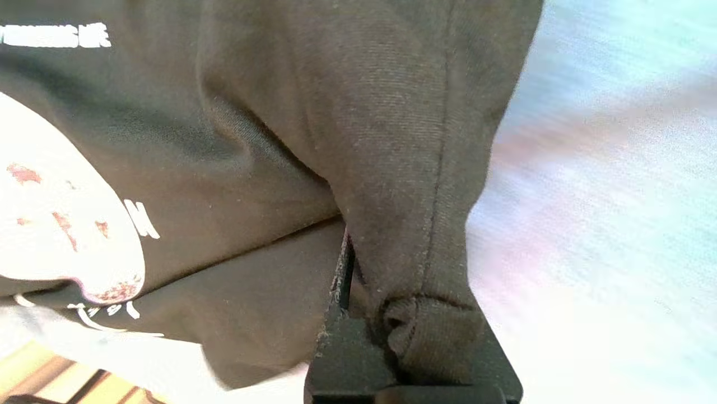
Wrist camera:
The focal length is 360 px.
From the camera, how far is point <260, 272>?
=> Depth: 15.9 centimeters.
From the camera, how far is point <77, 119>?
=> Depth: 15.2 centimeters.
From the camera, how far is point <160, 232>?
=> Depth: 17.0 centimeters.
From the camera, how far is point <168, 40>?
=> Depth: 12.5 centimeters.
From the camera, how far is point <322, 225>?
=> Depth: 14.1 centimeters.
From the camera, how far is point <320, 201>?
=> Depth: 13.1 centimeters.
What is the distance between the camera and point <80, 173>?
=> 17.0 centimeters from the camera.
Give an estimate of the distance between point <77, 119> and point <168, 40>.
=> Around 6.3 centimeters, point to point.
